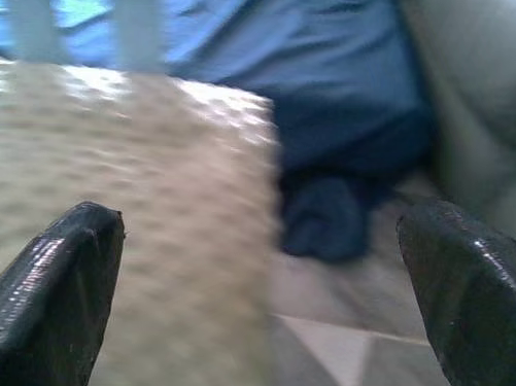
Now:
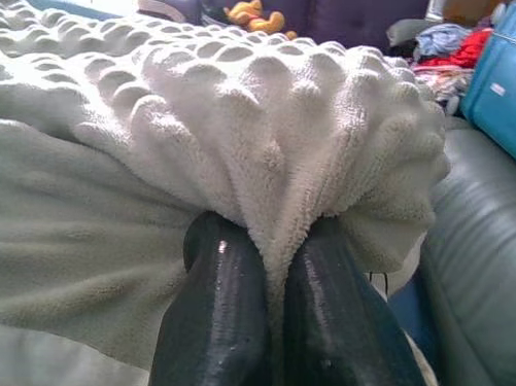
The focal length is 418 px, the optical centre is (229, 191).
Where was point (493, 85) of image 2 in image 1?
out of view
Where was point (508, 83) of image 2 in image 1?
out of view
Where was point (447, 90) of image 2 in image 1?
out of view
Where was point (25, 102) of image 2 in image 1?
out of view
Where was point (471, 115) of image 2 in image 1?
out of view
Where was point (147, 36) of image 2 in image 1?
out of view
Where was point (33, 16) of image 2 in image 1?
out of view
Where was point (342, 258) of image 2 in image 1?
on the gripper
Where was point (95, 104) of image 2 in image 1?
out of view
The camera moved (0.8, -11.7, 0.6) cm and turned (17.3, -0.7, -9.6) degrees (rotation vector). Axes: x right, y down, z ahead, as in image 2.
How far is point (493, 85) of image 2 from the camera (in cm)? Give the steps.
Match in image 1: out of view, so can't triangulate
Depth: about 85.5 cm
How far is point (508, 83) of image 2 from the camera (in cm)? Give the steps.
Match in image 1: out of view, so can't triangulate
Depth: about 80.8 cm
